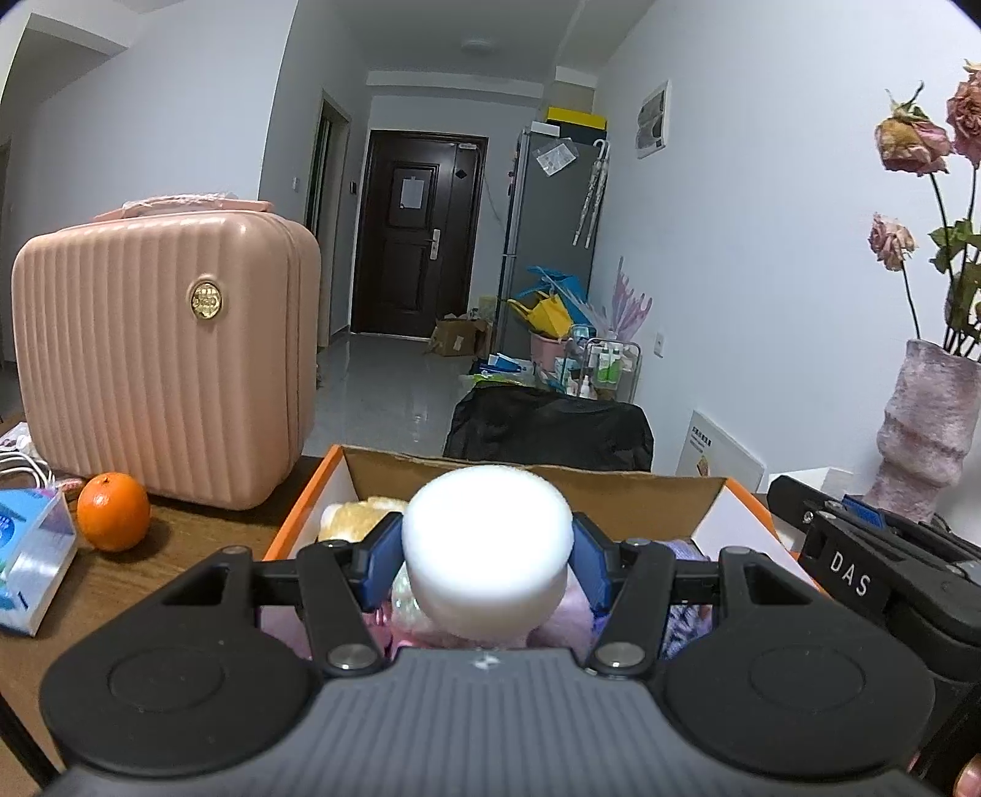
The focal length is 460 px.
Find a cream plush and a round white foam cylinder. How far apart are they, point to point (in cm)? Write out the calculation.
Cream plush: at (358, 514), depth ≈ 22.7 cm
Round white foam cylinder: at (487, 539), depth ≈ 12.7 cm
Offset in the image plane ≈ 6.9 cm
Depth offset = 22.7 - 12.7 = 10.0 cm
Distance = sqrt(offset in the image plane^2 + depth offset^2) = sqrt(6.9^2 + 10.0^2) = 12.1 cm
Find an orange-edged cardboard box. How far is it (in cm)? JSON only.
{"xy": [307, 496], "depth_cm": 25.1}
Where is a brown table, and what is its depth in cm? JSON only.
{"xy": [123, 588], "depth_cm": 21.9}
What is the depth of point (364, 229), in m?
4.176
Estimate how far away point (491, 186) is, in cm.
410.2
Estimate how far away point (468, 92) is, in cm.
359.0
